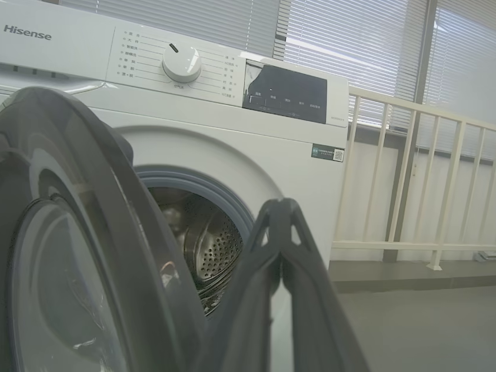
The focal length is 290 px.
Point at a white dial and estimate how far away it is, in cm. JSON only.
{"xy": [183, 66], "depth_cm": 40.6}
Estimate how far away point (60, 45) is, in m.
0.369
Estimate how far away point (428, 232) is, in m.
1.483
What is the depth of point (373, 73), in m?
1.389
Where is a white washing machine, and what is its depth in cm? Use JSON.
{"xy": [227, 116], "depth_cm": 44.4}
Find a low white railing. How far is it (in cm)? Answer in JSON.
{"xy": [433, 235], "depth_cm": 149.9}
